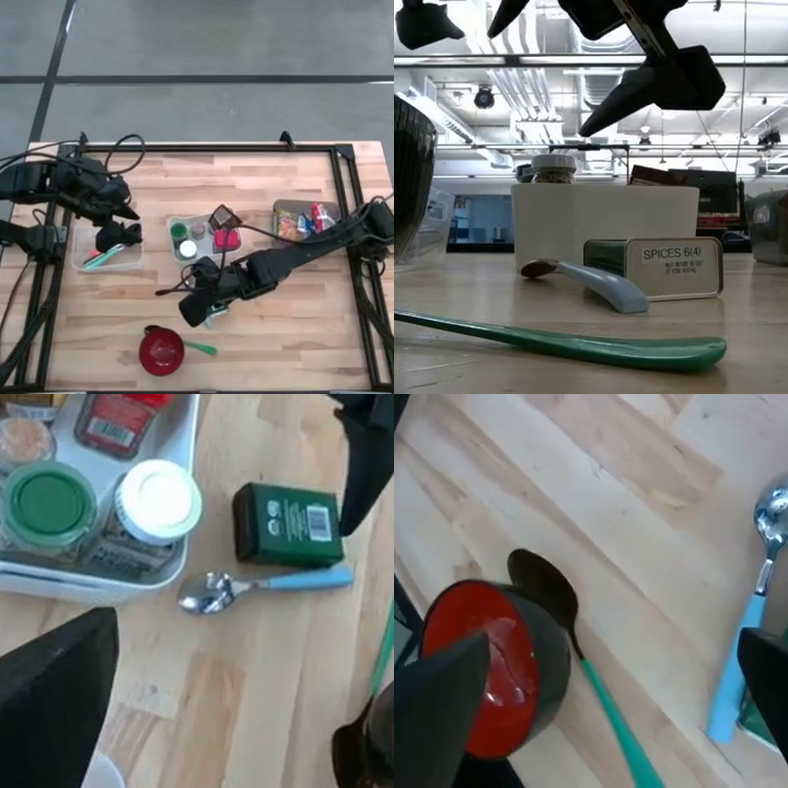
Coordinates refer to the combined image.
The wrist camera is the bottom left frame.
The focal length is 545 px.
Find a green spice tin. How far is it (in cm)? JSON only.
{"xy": [285, 523], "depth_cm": 41.8}
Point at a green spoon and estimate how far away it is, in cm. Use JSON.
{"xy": [389, 642], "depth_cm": 46.0}
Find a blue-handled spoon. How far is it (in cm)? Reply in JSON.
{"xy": [270, 582], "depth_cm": 41.2}
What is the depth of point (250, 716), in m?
0.39
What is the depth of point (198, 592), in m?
0.40
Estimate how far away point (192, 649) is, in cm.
38.3
